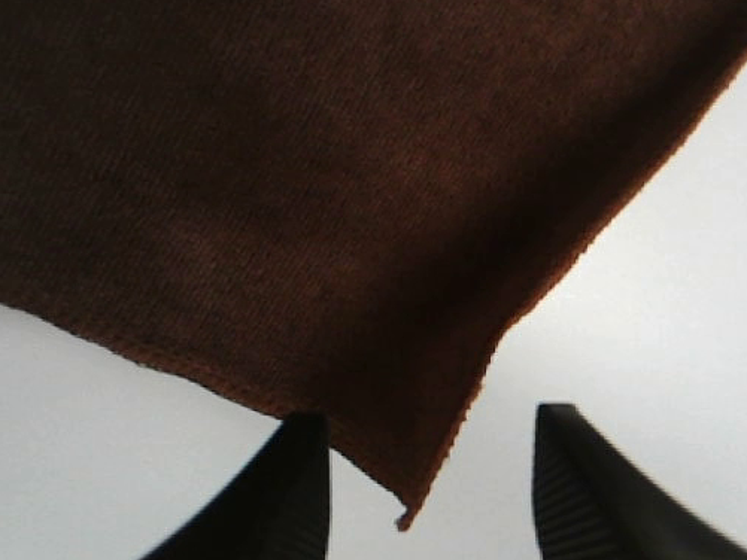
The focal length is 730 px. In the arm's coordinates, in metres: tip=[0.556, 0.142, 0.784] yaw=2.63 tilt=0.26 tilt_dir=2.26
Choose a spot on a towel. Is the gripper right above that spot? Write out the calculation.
Towel: pixel (278, 167)
Going straight down, the gripper lands at: (364, 311)
Gap right in the picture ≈ -0.016 m
Gap up in the picture ≈ 0.035 m
Picture right, in the arm's axes = (cos(yaw), sin(yaw)) = (cos(2.63), sin(2.63)) = (-0.872, 0.490)
Picture up, in the arm's axes = (-sin(yaw), cos(yaw)) = (-0.490, -0.872)
Move = gap right × picture right + gap up × picture up = -0.016 × (-0.872, 0.490) + 0.035 × (-0.490, -0.872) = (-0.003, -0.038) m
New position = tip + move = (0.556, 0.142) + (-0.003, -0.038) = (0.553, 0.104) m
Distance to move = √((-0.003)² + (-0.038)²) = 0.038 m
Lined up (within 0.02 m)? 0.038 ≥ 0.02, so no
